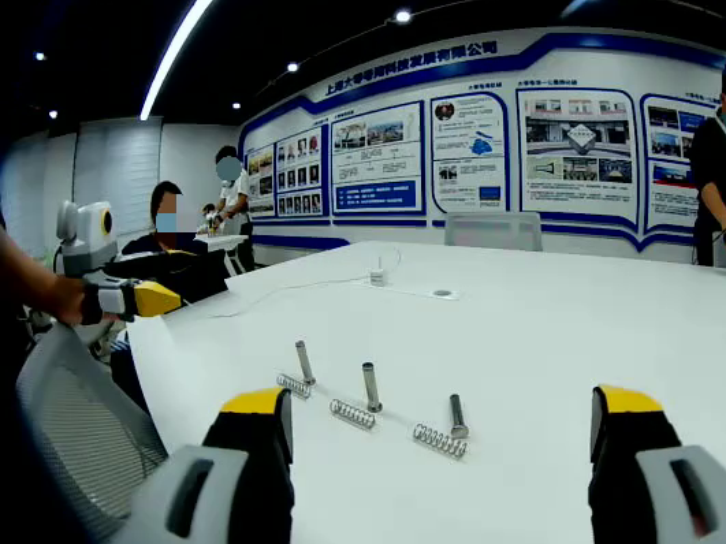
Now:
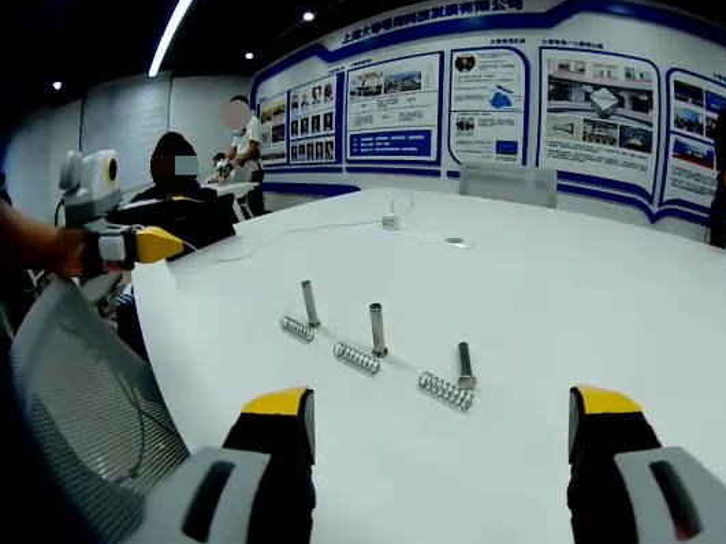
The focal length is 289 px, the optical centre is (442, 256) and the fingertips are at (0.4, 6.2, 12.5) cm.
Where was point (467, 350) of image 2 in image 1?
[458, 402]
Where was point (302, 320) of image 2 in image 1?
[298, 378]
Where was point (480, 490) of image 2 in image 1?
[478, 529]
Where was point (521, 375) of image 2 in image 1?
[513, 420]
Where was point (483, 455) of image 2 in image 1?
[479, 498]
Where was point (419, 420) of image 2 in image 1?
[414, 471]
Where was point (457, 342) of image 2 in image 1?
[448, 394]
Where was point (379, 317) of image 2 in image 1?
[372, 376]
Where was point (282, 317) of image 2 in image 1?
[278, 375]
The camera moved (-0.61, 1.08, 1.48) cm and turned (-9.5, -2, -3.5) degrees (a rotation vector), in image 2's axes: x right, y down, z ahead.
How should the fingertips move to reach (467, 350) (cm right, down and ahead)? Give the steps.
Match in image 1: (458, 402)
Lens distortion: small
With the camera's turn undone = (458, 402) rotated by (9.5, 2, 3.5) degrees = (460, 347)
Parallax in x = 460 - 467 = -7 px, too small to triangulate
Depth by eye: about 27.6 cm
Right of the camera: about 2.5 cm
Down from the camera: about 9.3 cm
Offset = (right, down, depth) - fingertips = (2.5, 9.3, 27.6) - (0.4, 6.2, 12.5) = (2.1, 3.1, 15.1) cm
Between the fingers? no
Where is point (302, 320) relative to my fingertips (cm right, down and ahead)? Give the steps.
Match in image 1: (298, 378)
Lens distortion: too large to triangulate
Depth by eye: about 32.6 cm
Right of the camera: about -17.5 cm
Down from the camera: about 8.0 cm
Offset = (right, down, depth) - fingertips = (-17.5, 8.0, 32.6) - (0.4, 6.2, 12.5) = (-17.9, 1.8, 20.1) cm
Between the fingers? no
